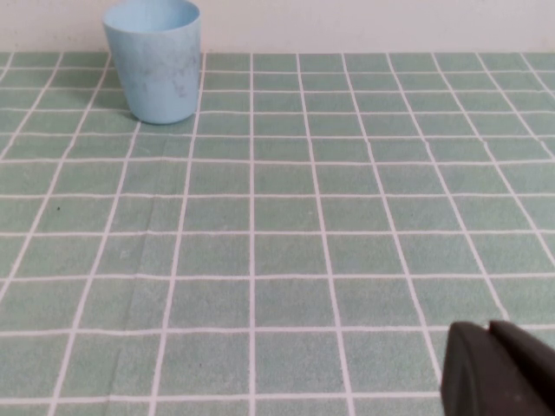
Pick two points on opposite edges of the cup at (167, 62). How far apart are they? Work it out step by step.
Real size ≈ 6.9 cm
Opposite edges: (114, 62), (199, 62)
Size in pixels = 199 - 114 = 85 px
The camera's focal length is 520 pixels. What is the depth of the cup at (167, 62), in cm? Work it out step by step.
Distance from the camera = focal length * real size / size in pixels = 520 * 6.9 / 85 = 42.2 cm
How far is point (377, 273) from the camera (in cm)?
33.4
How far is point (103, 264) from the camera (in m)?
0.33
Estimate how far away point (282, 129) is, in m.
0.46
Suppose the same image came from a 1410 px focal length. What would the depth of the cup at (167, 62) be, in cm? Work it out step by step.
Distance from the camera = focal length * real size / size in pixels = 1410 * 6.9 / 85 = 114.5 cm
